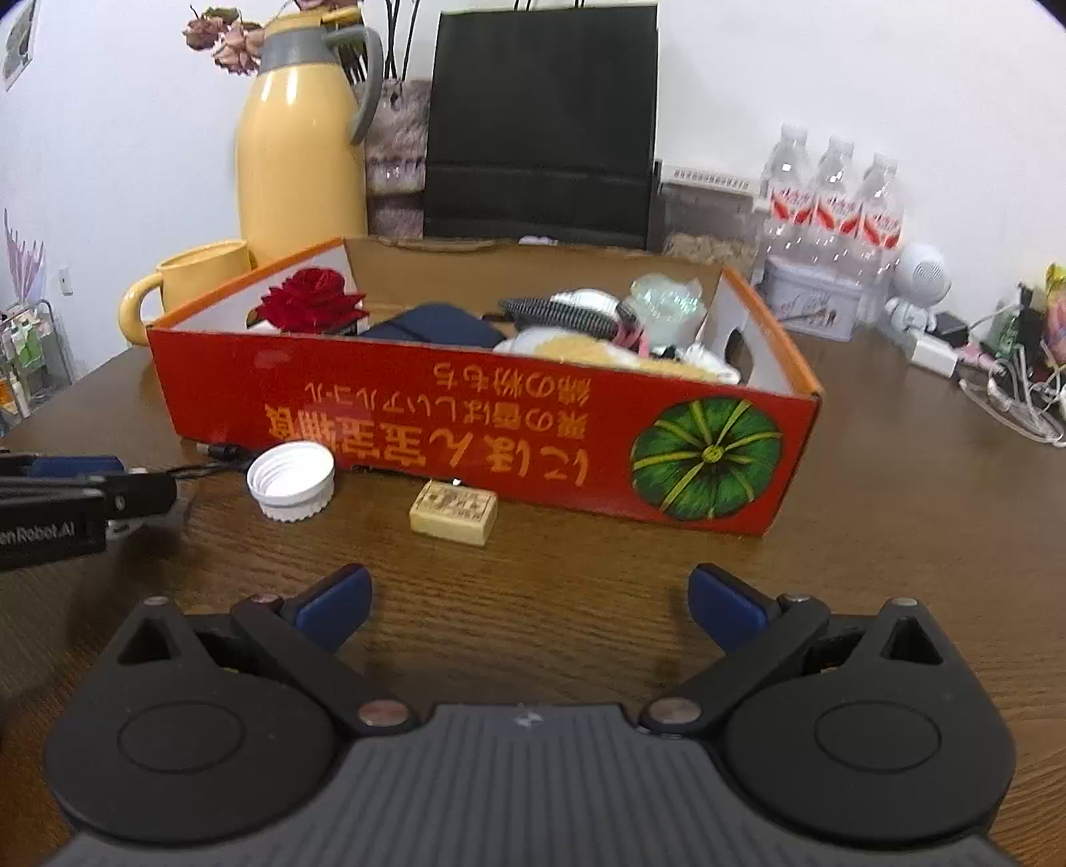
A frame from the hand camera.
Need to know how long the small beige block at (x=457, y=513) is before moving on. Approximately 34 millimetres.
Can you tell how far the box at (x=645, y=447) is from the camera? Approximately 186 millimetres.
